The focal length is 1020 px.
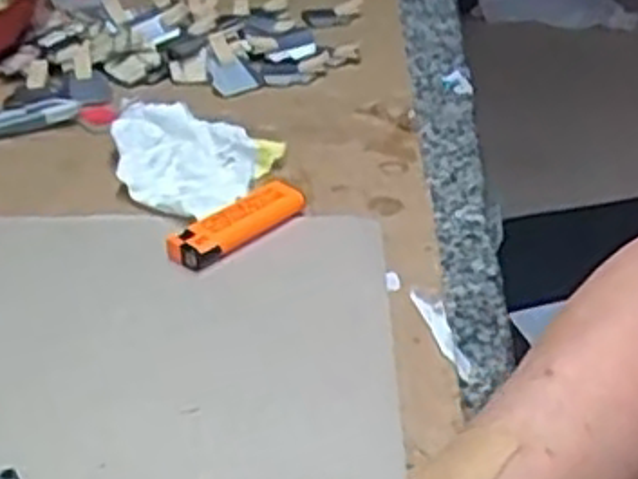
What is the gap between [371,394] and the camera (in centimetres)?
44.9

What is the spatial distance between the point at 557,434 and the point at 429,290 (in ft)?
0.650

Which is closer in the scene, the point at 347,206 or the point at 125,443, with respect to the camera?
the point at 125,443

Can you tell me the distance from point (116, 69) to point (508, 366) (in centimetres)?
38.0

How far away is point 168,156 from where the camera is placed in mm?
583

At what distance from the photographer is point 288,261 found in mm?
529

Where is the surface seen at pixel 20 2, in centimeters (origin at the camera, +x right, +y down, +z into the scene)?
(-20.4, -16.2, 72.1)

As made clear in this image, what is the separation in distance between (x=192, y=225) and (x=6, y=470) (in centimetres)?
16.8

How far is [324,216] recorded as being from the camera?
55.8 centimetres

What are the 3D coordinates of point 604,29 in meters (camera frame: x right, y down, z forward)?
(0.714, -0.522, 2.592)

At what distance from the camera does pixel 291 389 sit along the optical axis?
0.453 m

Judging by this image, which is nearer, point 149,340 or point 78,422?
point 78,422

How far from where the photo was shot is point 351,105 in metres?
0.691

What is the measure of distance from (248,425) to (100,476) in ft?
0.213

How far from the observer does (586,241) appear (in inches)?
35.53

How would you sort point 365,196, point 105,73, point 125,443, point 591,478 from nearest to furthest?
point 591,478
point 125,443
point 365,196
point 105,73

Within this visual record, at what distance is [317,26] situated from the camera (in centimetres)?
79.7

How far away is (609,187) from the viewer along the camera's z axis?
263.9 centimetres

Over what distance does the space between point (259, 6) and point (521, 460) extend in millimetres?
585

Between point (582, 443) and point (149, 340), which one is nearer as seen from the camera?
point (582, 443)

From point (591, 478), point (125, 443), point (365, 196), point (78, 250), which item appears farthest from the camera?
point (365, 196)

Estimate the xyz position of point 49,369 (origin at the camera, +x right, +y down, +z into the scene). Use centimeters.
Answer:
(-12.0, 5.8, 45.8)

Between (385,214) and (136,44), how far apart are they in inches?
10.39
